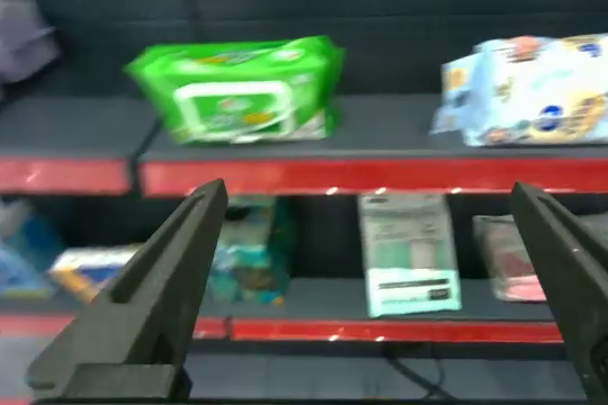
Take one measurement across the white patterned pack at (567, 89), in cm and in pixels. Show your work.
Actual size ≈ 11.2 cm
Opposite edges: (567, 37), (569, 144)
Size in the image = √((569 - 567)² + (144 - 37)²) = 107 px
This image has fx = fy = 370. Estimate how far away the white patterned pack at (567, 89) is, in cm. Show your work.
Depth = focal length × actual size / size in the image = 370 × 11.2 / 107 = 38.7 cm
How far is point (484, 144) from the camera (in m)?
0.425
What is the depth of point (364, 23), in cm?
58.4
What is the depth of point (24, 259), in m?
0.657
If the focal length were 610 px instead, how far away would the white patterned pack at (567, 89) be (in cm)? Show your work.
Depth = focal length × actual size / size in the image = 610 × 11.2 / 107 = 63.9 cm
